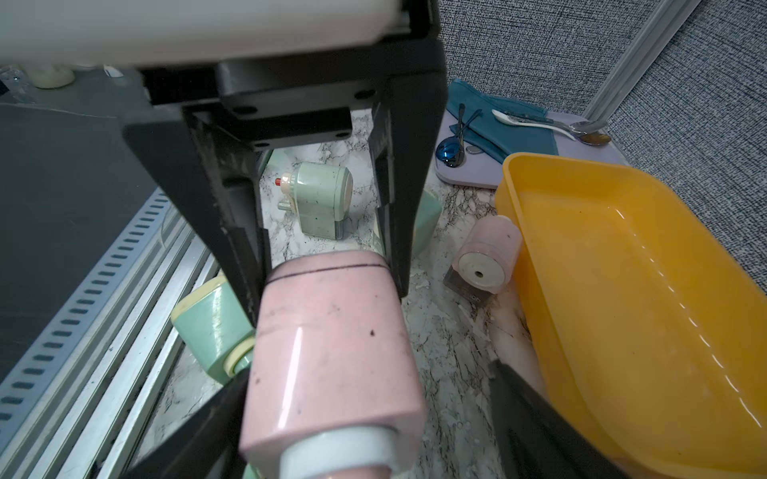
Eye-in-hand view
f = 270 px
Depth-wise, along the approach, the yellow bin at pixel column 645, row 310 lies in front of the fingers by 8.4 inches.
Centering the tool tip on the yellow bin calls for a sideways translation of 14.0 inches to the right.
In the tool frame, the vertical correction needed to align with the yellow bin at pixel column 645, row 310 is 6.1 inches down.
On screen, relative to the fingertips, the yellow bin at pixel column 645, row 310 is higher.
